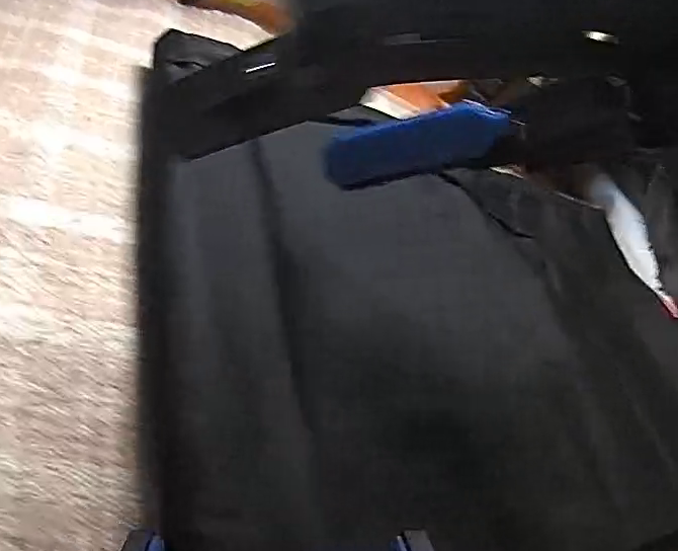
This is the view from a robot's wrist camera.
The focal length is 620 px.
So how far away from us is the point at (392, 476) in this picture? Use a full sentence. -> The depth of the point at (392, 476) is 14.7 centimeters.
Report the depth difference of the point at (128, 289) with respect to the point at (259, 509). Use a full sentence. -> Taking the point at (259, 509) as the reference, the point at (128, 289) is farther away by 3.6 centimeters.
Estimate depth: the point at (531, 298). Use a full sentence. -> From where the picture was taken, the point at (531, 298) is about 24.9 centimeters away.
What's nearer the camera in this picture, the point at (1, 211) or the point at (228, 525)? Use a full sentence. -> Of the point at (1, 211) and the point at (228, 525), the one in front from the camera's view is the point at (228, 525).
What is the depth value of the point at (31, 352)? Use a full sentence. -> Seen from the camera, the point at (31, 352) lies at a depth of 12.7 centimeters.
